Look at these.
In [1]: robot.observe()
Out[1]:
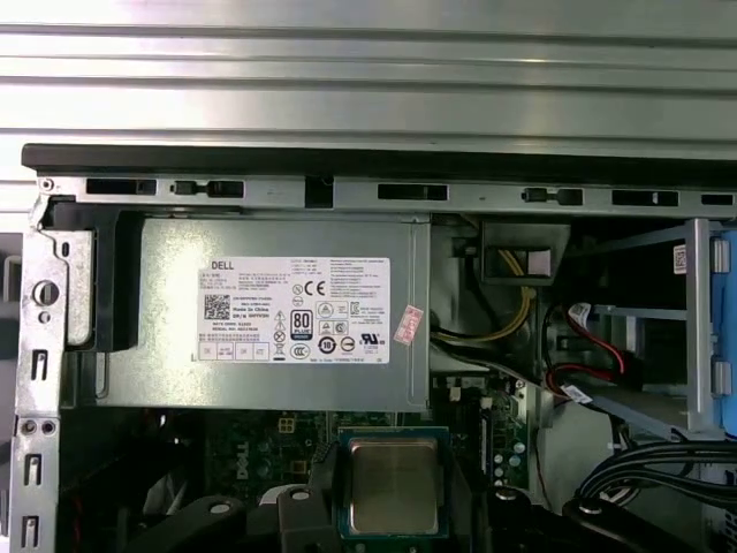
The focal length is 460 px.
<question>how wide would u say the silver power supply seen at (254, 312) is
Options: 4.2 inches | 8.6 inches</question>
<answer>4.2 inches</answer>
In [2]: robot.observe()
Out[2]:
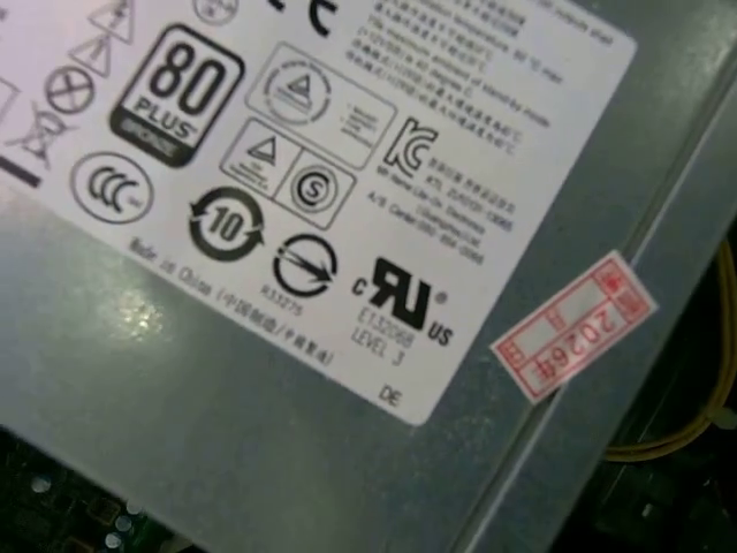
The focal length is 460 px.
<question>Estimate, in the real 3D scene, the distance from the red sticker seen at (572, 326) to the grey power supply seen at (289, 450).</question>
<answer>1.1 inches.</answer>
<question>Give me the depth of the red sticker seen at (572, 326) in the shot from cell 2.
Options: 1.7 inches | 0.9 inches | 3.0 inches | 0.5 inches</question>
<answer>1.7 inches</answer>
